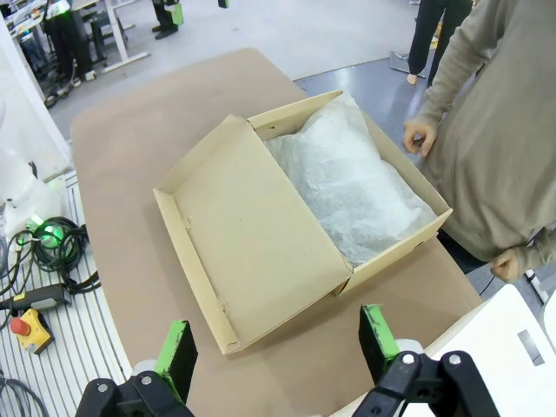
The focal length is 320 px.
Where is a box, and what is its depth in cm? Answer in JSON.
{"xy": [259, 260], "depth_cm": 47.8}
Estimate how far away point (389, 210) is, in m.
0.452
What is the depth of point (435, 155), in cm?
65.6
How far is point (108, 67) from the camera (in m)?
2.411
